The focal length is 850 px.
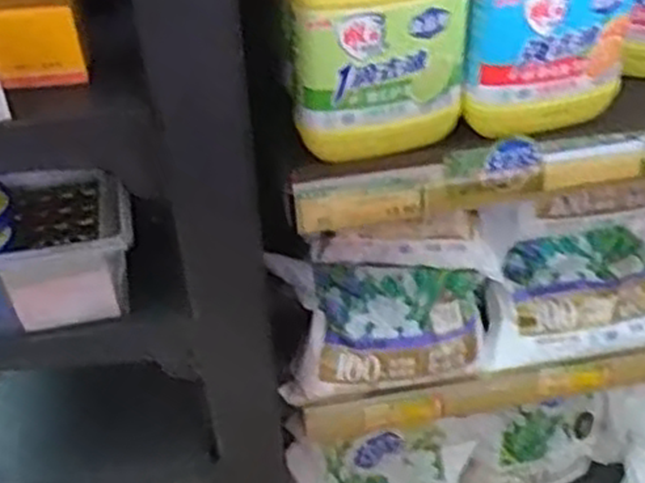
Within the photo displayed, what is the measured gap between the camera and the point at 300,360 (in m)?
0.90

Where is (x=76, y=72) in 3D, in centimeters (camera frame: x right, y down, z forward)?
(-18.8, -12.9, 65.6)

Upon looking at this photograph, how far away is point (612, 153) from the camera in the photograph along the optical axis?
75.2 centimetres

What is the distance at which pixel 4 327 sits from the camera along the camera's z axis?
2.546 feet

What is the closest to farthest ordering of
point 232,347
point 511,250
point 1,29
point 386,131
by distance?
1. point 1,29
2. point 386,131
3. point 232,347
4. point 511,250

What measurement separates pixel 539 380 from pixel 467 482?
0.23 m

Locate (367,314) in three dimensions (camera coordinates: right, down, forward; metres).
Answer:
(0.046, 0.075, 0.875)

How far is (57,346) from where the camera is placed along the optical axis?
812 mm

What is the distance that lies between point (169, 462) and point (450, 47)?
0.54 metres

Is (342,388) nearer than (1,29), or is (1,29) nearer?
(1,29)

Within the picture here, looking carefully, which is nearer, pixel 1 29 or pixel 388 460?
pixel 1 29

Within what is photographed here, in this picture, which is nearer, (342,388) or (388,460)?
(342,388)

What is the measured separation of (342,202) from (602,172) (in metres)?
0.24

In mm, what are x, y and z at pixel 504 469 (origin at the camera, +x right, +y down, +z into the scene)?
(233, 293, 1090)

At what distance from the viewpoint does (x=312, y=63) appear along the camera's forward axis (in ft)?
2.23

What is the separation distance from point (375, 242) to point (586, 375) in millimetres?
292

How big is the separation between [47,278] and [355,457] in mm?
439

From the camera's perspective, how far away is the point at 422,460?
103.4cm

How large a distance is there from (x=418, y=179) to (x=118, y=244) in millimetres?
264

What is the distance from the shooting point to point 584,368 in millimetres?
942

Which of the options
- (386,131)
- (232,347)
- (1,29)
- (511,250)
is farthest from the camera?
(511,250)

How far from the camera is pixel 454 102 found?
0.74 metres

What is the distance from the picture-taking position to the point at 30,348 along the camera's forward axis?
0.81 m
